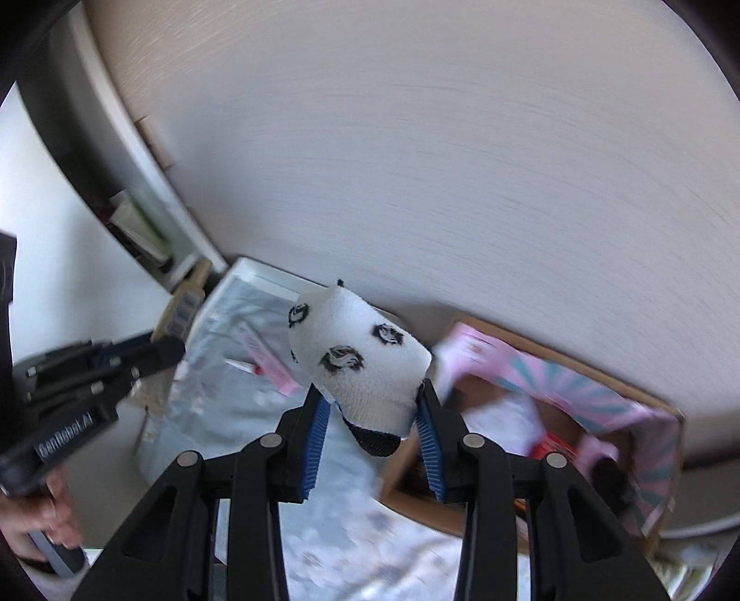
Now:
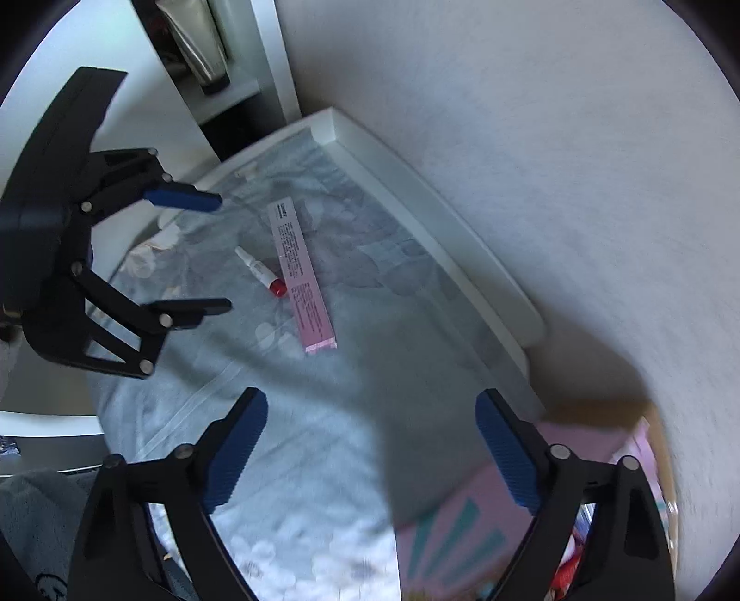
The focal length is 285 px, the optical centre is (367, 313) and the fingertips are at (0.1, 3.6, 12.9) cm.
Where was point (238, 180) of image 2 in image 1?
[211, 322]
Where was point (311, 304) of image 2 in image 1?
[278, 371]
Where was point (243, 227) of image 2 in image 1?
[223, 347]
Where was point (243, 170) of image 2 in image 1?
[210, 315]
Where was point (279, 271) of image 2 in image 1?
[254, 361]
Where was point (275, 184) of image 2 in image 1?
[231, 316]
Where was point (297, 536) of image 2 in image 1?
[325, 511]
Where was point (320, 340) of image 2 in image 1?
[290, 387]
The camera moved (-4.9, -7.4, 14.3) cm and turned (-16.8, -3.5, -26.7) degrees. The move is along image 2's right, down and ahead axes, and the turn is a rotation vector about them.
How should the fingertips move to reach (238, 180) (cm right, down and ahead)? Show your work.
Same point in image 1: (211, 322)
Lens distortion: too large to triangulate
Estimated depth ~ 22.9 cm
Right of the camera ~ -12.2 cm
Down from the camera ~ -12.6 cm
From the fingertips = (right, down, depth) - fingertips = (-12.2, -12.6, 22.9) - (0.1, 3.6, 12.9) = (-12.3, -16.2, 10.0) cm
Would the fingertips close on that exact spot? no
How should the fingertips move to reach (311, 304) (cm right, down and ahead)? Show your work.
Same point in image 1: (278, 371)
Lens distortion: small
With the camera's turn undone = (278, 371) rotated by (16.8, 3.5, 26.7) degrees = (299, 248)
Disparity in y = 248 - 304 = -56 px
Pixels from centre = 248 - 313 = -65 px
Depth = (focal length * move down - pixels from centre * move ahead) / disparity = (285 * (-7.4) - (-65) * 14.3) / (-56) = (-2109 - (-929.5)) / (-56) = -1179.5 / (-56) = 21.1 cm
Right of the camera = (x - centre x) * depth / focal length = (311 - 367) * 21.1 / 285 = -4.1 cm
Down from the camera = (y - centre y) * depth / focal length = (304 - 313) * 21.1 / 285 = -0.7 cm
From the fingertips = (right, down, depth) - fingertips = (-4.1, -0.7, 21.1) - (0.1, 3.6, 12.9) = (-4.2, -4.3, 8.2) cm
Would the fingertips close on that exact spot? no
